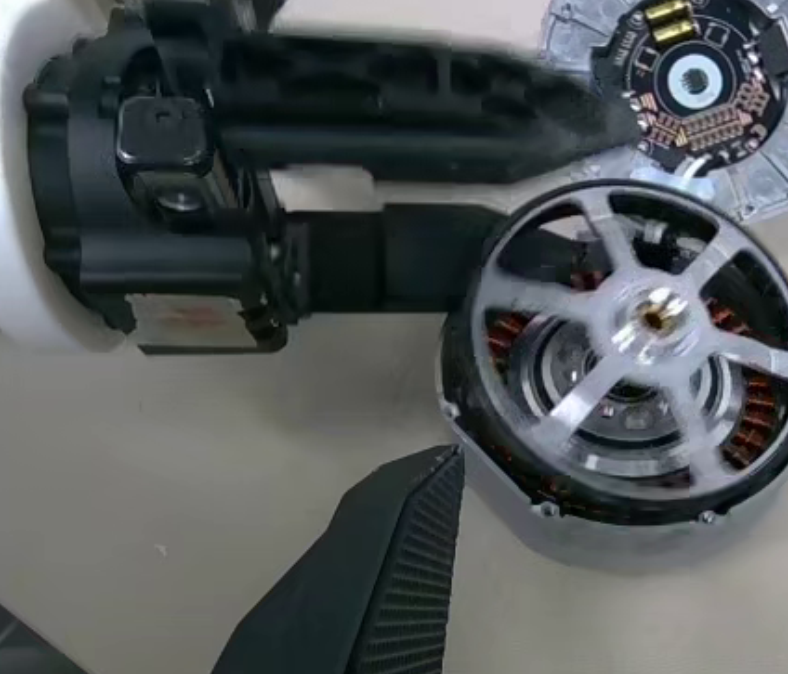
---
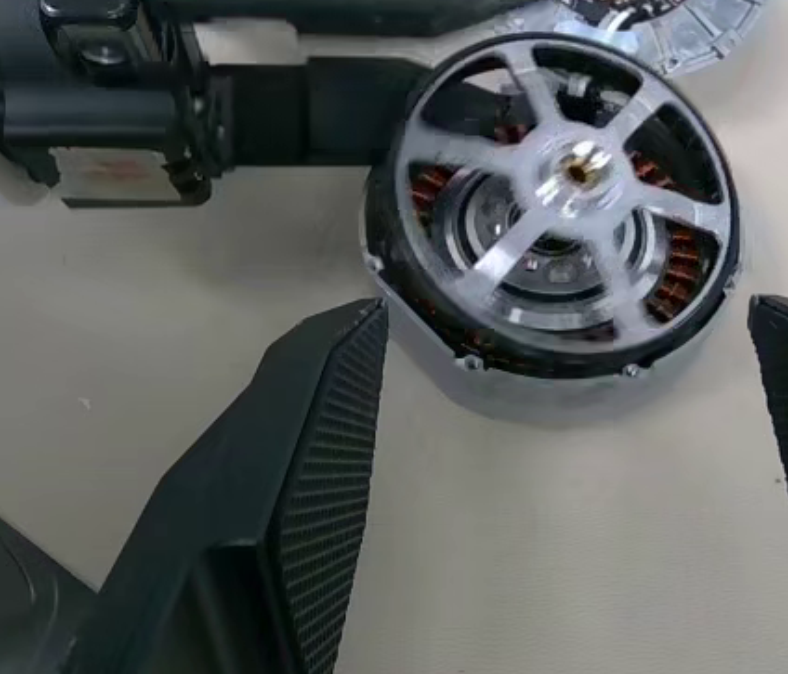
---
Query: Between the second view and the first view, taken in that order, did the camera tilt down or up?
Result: Up
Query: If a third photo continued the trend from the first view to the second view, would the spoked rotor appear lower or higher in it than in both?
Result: Higher
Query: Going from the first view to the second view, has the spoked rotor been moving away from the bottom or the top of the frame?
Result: The bottom
